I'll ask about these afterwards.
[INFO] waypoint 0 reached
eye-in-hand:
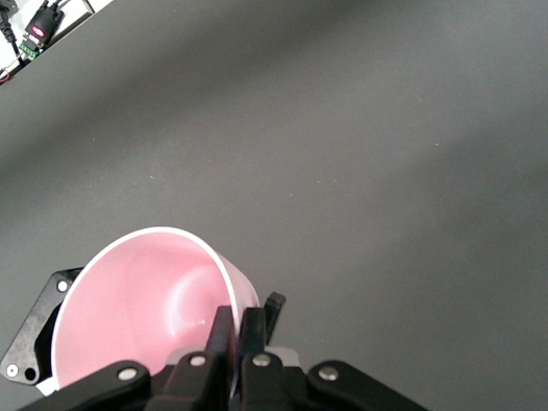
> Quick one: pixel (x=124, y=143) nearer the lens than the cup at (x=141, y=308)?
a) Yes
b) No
b
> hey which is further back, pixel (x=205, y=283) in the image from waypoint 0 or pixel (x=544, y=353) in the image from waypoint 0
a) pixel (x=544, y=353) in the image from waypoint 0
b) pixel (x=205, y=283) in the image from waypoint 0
a
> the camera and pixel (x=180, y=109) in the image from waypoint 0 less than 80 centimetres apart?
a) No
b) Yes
b
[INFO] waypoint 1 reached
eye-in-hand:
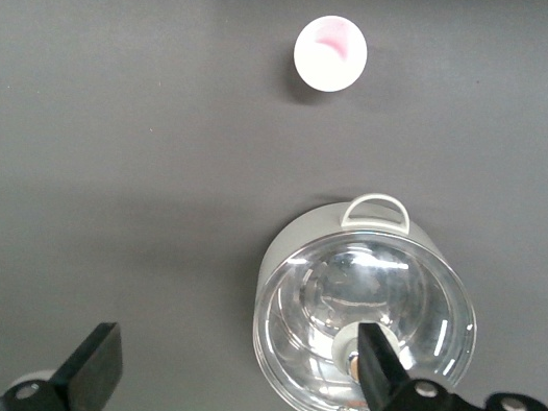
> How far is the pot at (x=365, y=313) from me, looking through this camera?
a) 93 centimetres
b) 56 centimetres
b
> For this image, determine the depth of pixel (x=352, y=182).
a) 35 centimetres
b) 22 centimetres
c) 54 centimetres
c
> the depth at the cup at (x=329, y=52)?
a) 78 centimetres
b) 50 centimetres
b
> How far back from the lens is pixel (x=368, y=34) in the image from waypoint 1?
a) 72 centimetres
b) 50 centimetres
b
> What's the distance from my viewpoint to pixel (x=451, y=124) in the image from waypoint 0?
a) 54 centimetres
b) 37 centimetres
a
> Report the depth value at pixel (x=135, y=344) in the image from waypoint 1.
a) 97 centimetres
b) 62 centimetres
b
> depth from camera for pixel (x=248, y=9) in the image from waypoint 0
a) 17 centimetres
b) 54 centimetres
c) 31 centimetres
b
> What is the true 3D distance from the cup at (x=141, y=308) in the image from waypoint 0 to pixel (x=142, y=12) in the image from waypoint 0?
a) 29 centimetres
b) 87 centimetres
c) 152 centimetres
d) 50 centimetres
d
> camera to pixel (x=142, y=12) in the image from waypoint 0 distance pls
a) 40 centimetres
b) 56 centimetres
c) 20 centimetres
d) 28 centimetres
b
